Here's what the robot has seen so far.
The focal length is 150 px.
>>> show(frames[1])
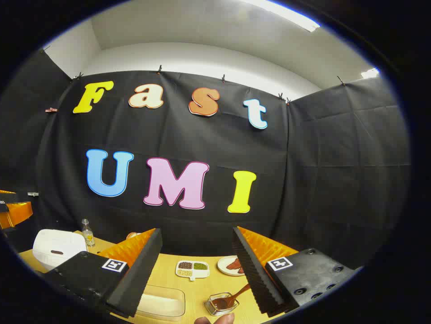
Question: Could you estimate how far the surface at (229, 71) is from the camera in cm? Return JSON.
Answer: {"value_cm": 111.0}

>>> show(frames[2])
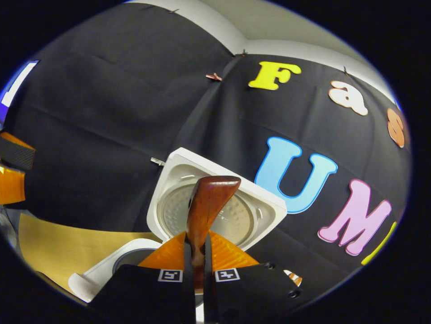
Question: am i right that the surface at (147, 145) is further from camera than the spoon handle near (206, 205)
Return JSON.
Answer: {"value": true}

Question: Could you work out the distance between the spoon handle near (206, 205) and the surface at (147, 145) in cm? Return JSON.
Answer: {"value_cm": 81.2}

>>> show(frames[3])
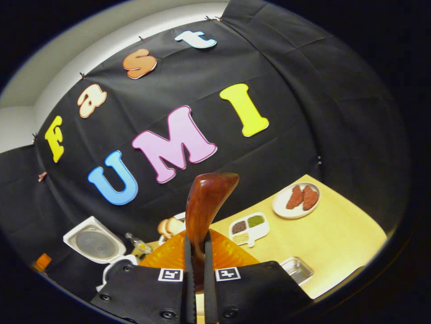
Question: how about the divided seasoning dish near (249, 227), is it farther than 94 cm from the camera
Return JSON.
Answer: {"value": false}

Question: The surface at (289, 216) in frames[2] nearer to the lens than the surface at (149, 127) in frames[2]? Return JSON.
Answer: {"value": true}

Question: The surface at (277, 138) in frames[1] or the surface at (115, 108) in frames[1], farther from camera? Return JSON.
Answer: {"value": "surface at (277, 138) in frames[1]"}

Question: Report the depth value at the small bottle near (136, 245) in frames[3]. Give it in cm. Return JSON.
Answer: {"value_cm": 54.4}

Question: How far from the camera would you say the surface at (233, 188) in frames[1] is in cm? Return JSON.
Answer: {"value_cm": 87.4}

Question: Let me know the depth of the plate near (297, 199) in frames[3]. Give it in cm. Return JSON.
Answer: {"value_cm": 49.0}

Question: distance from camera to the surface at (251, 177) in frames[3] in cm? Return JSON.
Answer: {"value_cm": 74.5}

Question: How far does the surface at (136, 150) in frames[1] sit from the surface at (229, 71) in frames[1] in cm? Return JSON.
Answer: {"value_cm": 115.0}

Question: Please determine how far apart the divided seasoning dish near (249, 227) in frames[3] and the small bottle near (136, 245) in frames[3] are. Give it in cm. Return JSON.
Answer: {"value_cm": 57.7}

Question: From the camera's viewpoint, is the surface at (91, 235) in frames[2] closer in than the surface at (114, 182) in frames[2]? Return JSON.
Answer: {"value": true}

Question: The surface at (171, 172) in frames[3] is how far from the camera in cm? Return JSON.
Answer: {"value_cm": 71.2}

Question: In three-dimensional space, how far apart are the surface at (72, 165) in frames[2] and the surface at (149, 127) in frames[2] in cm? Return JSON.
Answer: {"value_cm": 53.7}

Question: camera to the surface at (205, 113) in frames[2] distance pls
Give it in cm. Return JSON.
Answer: {"value_cm": 74.0}

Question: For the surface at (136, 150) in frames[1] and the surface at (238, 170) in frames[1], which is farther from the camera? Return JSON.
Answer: {"value": "surface at (238, 170) in frames[1]"}

